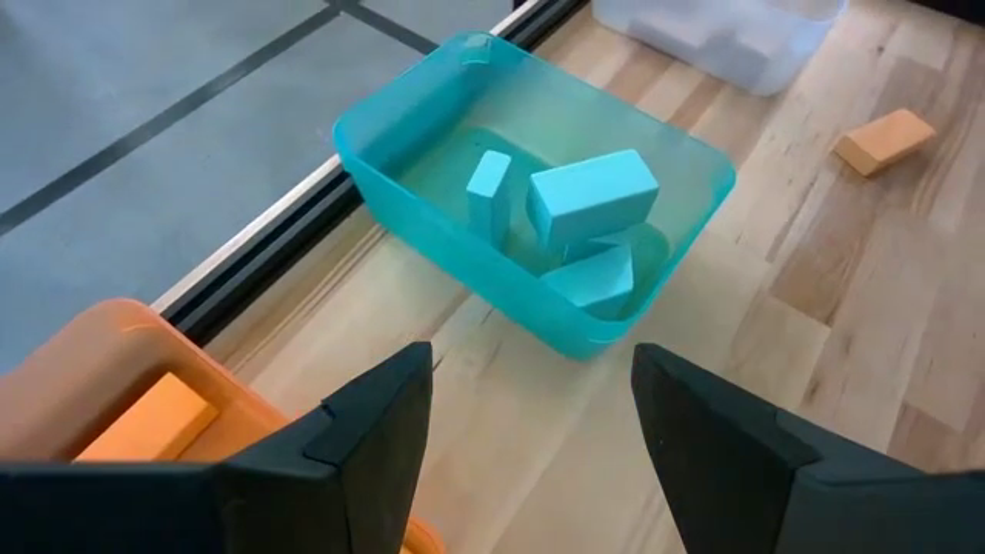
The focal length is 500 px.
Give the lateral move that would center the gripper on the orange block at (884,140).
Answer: Right: 25.4 cm
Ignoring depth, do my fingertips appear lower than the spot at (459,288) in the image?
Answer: Yes
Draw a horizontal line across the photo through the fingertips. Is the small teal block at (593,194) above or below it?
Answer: Above
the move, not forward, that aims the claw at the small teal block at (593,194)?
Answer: Right: 3.8 cm, up: 1.1 cm
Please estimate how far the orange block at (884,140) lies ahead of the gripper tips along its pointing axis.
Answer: About 25.4 cm
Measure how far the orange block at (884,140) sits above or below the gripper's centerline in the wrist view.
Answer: Up: 3.1 cm
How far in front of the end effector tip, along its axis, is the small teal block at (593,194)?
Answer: About 15.2 cm
